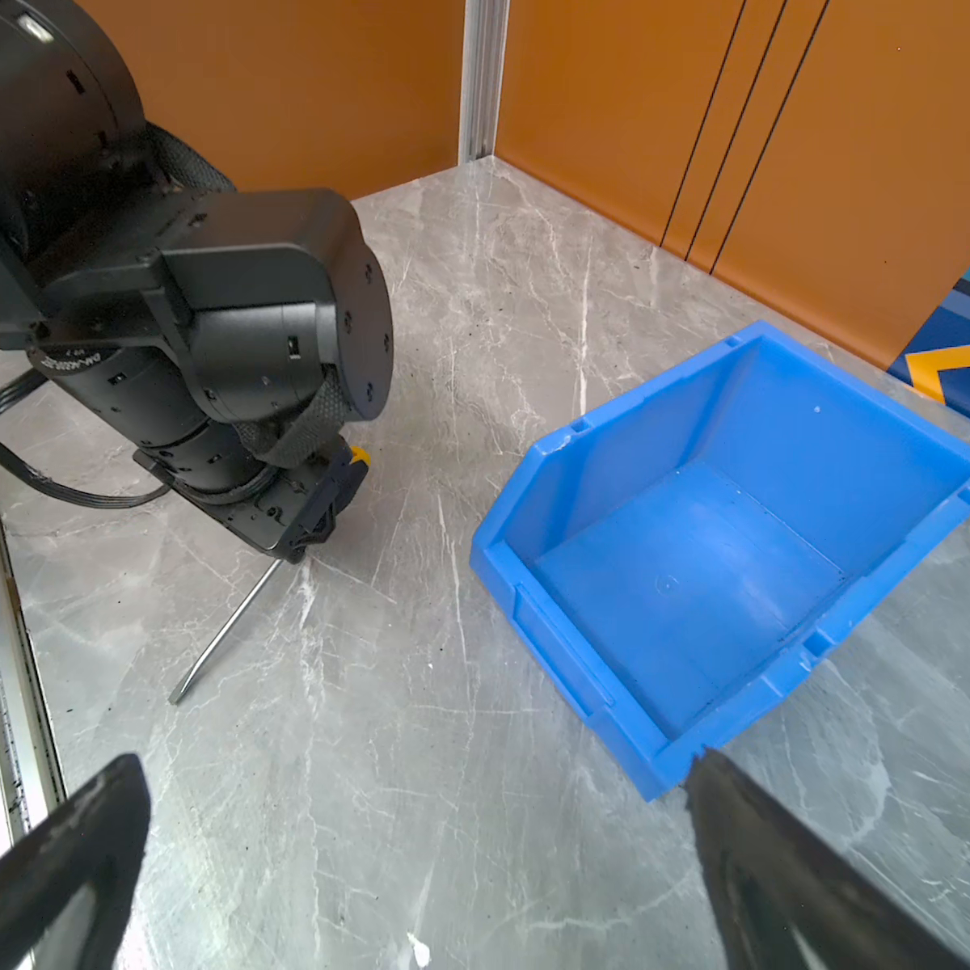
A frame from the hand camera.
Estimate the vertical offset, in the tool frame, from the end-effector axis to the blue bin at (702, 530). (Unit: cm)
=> Down 12.7 centimeters
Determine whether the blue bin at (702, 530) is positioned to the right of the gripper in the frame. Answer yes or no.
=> Yes
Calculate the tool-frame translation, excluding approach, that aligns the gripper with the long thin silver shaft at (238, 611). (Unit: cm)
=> Left 11.6 centimeters / down 15.2 centimeters
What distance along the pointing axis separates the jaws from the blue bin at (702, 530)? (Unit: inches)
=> 10.6 inches
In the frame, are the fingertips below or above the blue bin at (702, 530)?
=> Below
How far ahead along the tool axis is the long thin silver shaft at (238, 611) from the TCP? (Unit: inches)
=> 8.7 inches
